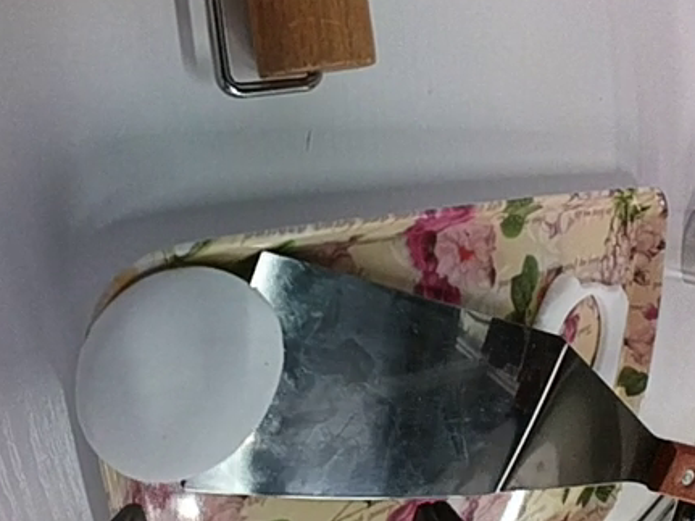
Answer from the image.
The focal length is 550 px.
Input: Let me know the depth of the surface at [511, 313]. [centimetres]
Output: I'd estimate 21.4 centimetres.
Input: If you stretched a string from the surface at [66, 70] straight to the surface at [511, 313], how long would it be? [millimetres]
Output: The distance is about 179 millimetres.
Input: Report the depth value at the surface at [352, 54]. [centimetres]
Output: It's about 12.0 centimetres away.
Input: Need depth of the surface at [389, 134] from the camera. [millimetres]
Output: Depth: 166 millimetres.
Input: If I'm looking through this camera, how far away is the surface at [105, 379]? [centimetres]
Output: About 11.1 centimetres from the camera.
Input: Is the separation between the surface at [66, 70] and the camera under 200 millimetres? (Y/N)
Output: Y
